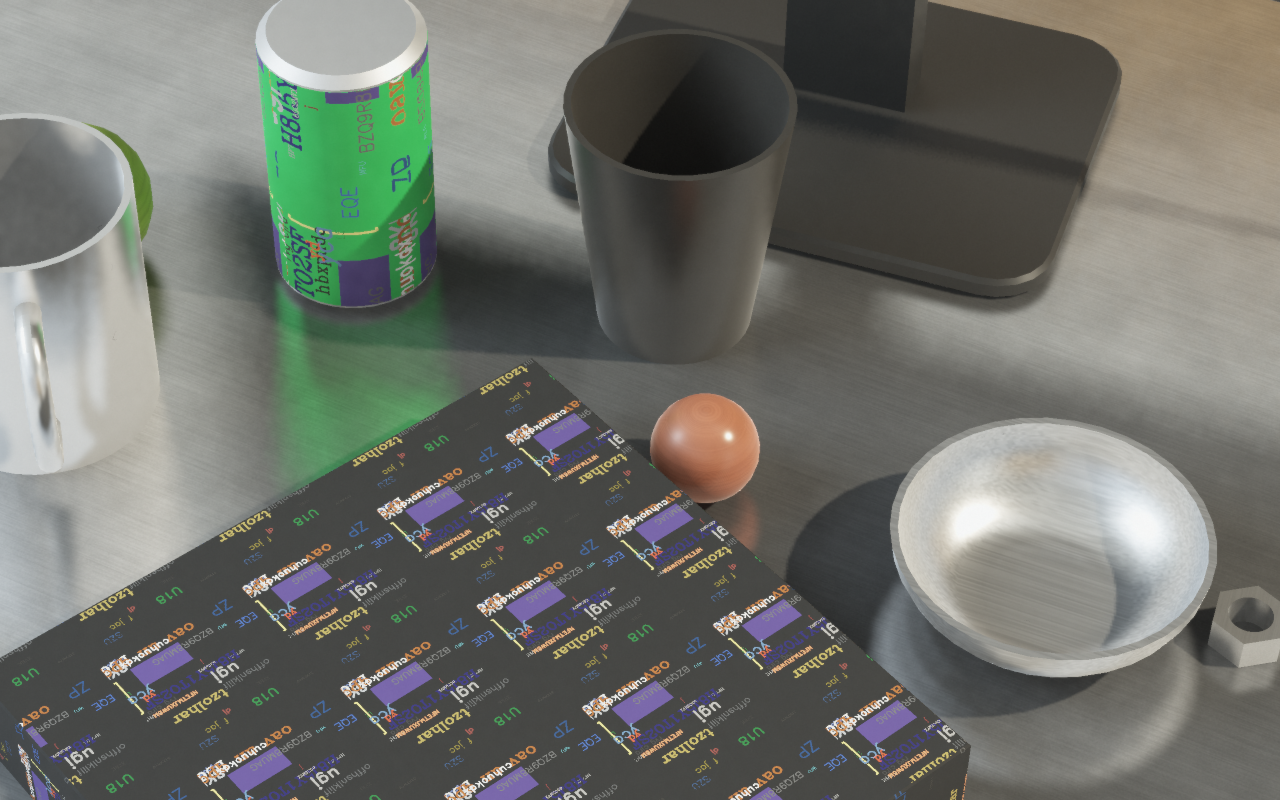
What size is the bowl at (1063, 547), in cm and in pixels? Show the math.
Physical span ≈ 11.8 cm
Endpoints: (892, 547), (1216, 547)
Span in pixels = 1216 - 892 = 324 px
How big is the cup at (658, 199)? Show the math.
Physical span ≈ 13.0 cm
Endpoints: (624, 350), (697, 30)
Span in pixels = sqrt((697 - 624)^2 + (350 - 30)^2) = 328 px
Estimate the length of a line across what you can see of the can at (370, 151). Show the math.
Physical span ≈ 6.5 cm
Endpoints: (266, 156), (432, 149)
Span in pixels = sqrt((432 - 266)^2 + (156 - 149)^2) = 166 px
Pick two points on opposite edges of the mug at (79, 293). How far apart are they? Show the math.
Physical span ≈ 13.2 cm
Endpoints: (79, 122), (79, 467)
Span in pixels = 467 - 122 = 345 px
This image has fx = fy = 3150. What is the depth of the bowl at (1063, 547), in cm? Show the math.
Depth = focal length * physical span / span in pixels = 3150 * 11.8 / 324 = 114.7 cm
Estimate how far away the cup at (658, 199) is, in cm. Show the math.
Depth = focal length * physical span / span in pixels = 3150 * 13.0 / 328 = 124.8 cm
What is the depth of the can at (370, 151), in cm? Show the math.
Depth = focal length * physical span / span in pixels = 3150 * 6.5 / 166 = 123.3 cm
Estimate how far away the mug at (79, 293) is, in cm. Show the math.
Depth = focal length * physical span / span in pixels = 3150 * 13.2 / 345 = 120.5 cm
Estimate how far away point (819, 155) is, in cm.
133.2
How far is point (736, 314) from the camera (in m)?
1.247
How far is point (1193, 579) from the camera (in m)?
1.150
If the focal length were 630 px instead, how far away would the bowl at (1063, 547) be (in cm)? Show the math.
Depth = focal length * physical span / span in pixels = 630 * 11.8 / 324 = 22.9 cm
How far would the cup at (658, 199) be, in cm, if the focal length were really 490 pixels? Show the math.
Depth = focal length * physical span / span in pixels = 490 * 13.0 / 328 = 19.4 cm
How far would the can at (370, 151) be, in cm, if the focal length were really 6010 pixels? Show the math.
Depth = focal length * physical span / span in pixels = 6010 * 6.5 / 166 = 235.3 cm
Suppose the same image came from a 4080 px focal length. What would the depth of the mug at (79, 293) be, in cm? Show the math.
Depth = focal length * physical span / span in pixels = 4080 * 13.2 / 345 = 156.1 cm
